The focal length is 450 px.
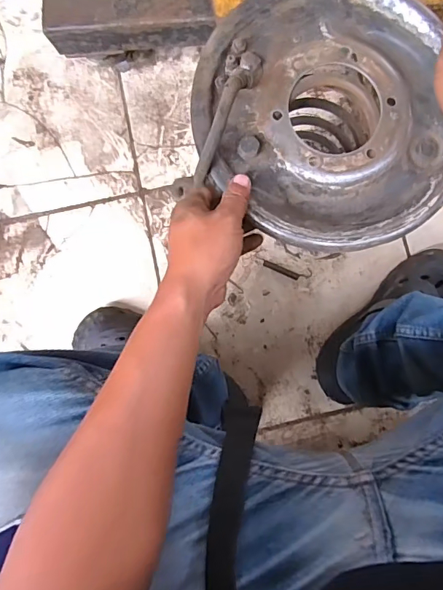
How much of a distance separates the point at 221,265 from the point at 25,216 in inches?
20.41

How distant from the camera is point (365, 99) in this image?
0.411 m

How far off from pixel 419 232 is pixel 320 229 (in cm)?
36.8

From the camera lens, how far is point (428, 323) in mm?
508

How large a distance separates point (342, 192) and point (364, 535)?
28.4cm

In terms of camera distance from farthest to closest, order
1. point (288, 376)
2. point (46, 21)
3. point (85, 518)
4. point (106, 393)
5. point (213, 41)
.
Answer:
point (288, 376) → point (46, 21) → point (213, 41) → point (106, 393) → point (85, 518)

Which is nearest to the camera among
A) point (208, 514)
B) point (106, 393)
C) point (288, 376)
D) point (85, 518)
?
point (85, 518)

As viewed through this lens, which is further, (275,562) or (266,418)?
(266,418)

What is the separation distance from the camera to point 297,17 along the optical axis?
403 millimetres

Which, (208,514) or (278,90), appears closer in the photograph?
(208,514)

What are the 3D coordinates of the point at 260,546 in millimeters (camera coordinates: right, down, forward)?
(30, 177, 350)

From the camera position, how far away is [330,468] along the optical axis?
391 millimetres

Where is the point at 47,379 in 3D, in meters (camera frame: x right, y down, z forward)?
(-0.125, 0.059, 0.349)

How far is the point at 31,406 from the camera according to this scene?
0.331 m

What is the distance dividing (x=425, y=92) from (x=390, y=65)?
45 millimetres

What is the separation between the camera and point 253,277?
2.355 feet

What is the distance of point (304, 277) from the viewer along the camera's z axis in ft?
2.333

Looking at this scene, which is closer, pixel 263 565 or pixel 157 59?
pixel 263 565

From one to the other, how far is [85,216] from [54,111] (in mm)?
188

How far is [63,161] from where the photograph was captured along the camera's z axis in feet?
2.435

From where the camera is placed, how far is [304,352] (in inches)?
28.14

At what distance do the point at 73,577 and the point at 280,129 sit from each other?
363 mm

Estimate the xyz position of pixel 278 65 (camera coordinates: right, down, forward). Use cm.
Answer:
(5.6, -22.5, 40.7)
